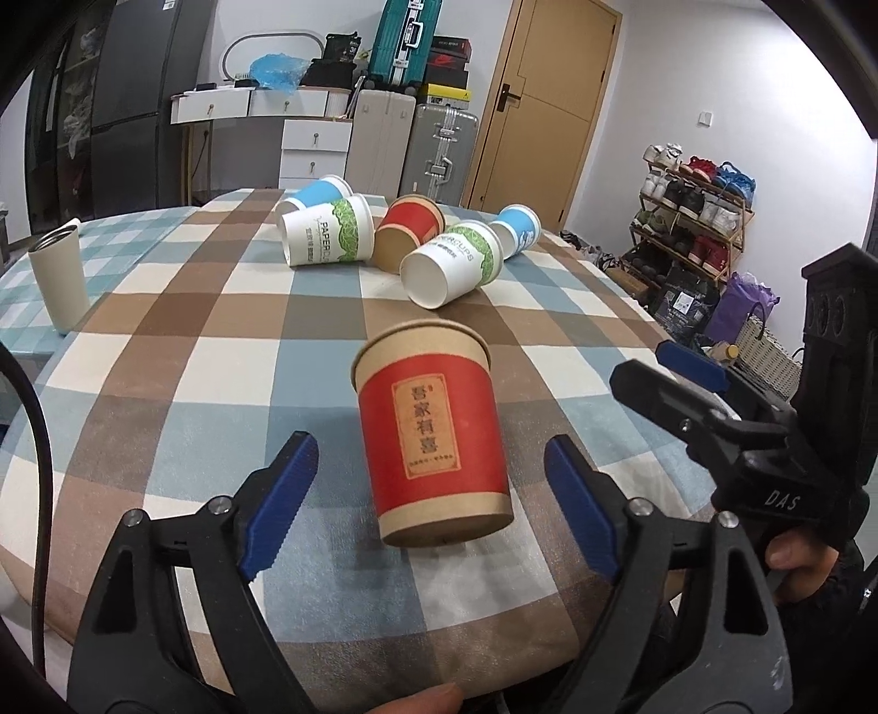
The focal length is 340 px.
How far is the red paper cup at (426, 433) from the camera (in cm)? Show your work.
Real span ≈ 5.3 cm
Endpoints: (365, 443), (498, 422)
Span in the image = √((498 − 365)² + (443 − 422)²) = 135 px
Depth = focal length × real span / span in the image = 340 × 5.3 / 135 = 13.3 cm
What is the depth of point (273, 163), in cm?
171.1
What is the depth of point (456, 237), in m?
0.30
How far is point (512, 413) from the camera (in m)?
0.22
